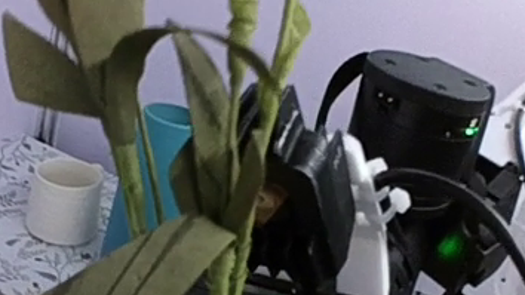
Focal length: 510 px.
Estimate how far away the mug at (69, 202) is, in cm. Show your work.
Real size ≈ 8.9 cm
Opposite edges: (30, 196), (98, 207)
Apparent size = sqrt((98 - 30)^2 + (207 - 196)^2) = 69 px
Distance from the camera = focal length * real size / apparent size = 510 * 8.9 / 69 = 65.8 cm
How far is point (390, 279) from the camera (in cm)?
19.6
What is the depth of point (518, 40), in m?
0.614
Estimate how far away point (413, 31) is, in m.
0.665
